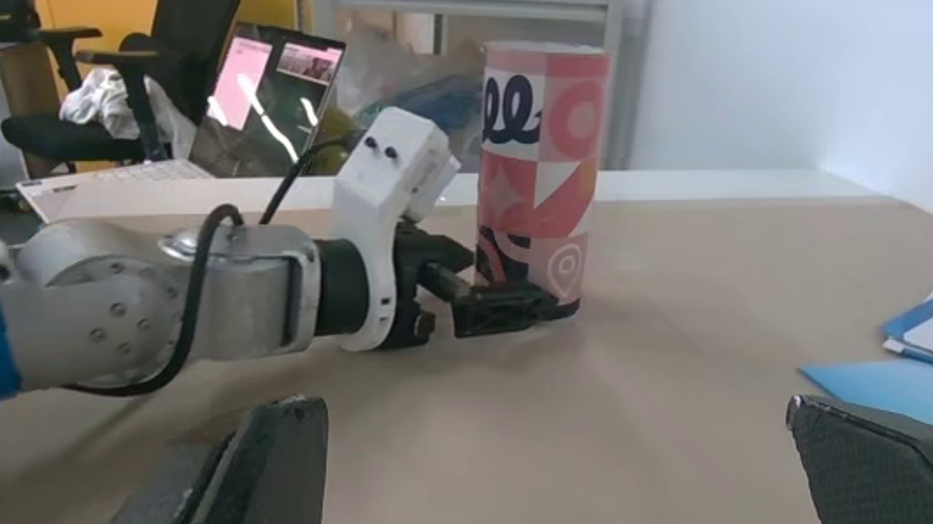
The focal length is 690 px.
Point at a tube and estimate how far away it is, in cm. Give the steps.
Pixel: (542, 163)
Opposite edges: (531, 280), (547, 44)
Span in the image = √((547 - 531)² + (280 - 44)²) = 237 px
Real span ≈ 12.6 cm
Depth = focal length × real span / span in the image = 690 × 12.6 / 237 = 36.7 cm
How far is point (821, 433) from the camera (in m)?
0.094
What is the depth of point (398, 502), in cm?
26.2
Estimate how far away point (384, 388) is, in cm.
33.4
